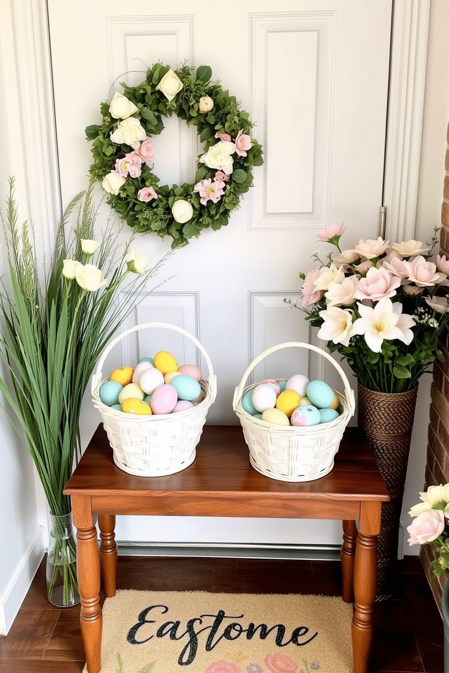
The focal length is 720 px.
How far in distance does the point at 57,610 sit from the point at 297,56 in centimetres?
191

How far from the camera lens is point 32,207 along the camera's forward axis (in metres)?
2.32

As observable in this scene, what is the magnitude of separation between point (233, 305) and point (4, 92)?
986mm

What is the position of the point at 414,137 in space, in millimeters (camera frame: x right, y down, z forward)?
(585, -613, 2226)

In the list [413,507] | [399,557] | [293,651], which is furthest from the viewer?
[399,557]

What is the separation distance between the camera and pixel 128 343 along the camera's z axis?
2.46m

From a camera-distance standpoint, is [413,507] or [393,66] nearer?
[413,507]

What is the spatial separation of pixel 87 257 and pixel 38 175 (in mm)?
415

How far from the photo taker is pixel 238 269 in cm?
238

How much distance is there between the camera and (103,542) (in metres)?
2.35

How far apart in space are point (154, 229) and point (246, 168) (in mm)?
337

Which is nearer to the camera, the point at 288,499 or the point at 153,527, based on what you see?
the point at 288,499

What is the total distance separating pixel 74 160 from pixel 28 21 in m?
0.43

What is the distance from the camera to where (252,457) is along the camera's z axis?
6.61 ft

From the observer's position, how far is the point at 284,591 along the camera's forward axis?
7.84 ft

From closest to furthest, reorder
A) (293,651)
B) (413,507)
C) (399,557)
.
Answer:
(413,507) → (293,651) → (399,557)

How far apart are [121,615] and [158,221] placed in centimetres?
125

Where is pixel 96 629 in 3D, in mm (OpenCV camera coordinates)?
(-355, 812, 1990)

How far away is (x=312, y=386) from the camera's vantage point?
1.97 m

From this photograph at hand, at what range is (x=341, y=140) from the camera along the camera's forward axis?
2261mm

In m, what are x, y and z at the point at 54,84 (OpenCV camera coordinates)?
(-0.54, -0.79, 2.27)

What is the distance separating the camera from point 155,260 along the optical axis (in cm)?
239

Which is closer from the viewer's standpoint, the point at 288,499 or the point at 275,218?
the point at 288,499
